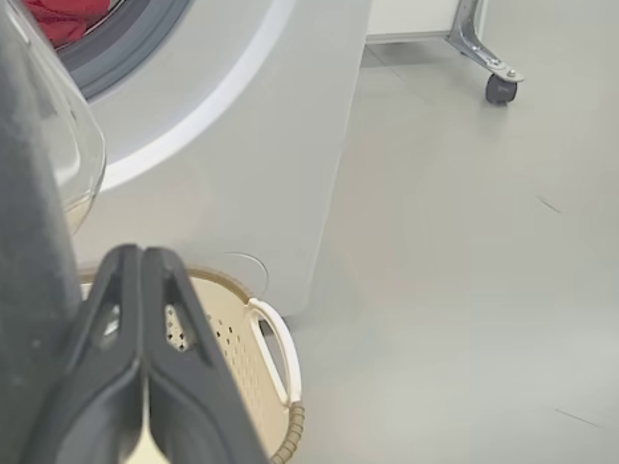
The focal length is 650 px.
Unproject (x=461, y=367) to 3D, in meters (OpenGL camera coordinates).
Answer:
(0.151, -0.141, -0.742)

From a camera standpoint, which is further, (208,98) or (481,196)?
(481,196)

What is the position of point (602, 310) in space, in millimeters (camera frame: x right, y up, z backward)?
(329, -91, -863)

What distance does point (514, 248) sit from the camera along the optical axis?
3.045ft

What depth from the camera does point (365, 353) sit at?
0.731 m

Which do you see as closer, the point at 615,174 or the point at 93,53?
the point at 93,53

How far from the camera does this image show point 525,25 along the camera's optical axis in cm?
157.4

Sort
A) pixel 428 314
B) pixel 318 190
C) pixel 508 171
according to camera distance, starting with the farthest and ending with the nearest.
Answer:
pixel 508 171
pixel 428 314
pixel 318 190

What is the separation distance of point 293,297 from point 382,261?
0.652ft

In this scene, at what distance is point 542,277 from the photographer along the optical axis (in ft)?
2.920

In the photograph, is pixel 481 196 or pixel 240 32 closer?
pixel 240 32

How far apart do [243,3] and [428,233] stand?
51.7 centimetres

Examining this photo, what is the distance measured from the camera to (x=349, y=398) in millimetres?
678

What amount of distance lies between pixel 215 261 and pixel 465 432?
0.287 meters

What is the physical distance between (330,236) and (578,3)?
1.204 metres

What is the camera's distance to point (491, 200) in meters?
1.009

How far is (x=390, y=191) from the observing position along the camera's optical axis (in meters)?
0.980

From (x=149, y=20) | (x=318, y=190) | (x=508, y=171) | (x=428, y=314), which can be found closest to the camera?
(x=149, y=20)

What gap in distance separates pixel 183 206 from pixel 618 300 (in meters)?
0.581

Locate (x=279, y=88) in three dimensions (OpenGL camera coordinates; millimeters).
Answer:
(-23, 111, -509)

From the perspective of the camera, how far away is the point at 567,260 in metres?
0.931

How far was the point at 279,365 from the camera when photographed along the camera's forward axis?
1.748 feet

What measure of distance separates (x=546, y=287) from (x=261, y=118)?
1.640 feet
